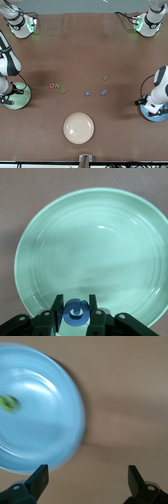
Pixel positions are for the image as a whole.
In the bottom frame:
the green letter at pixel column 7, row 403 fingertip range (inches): 7
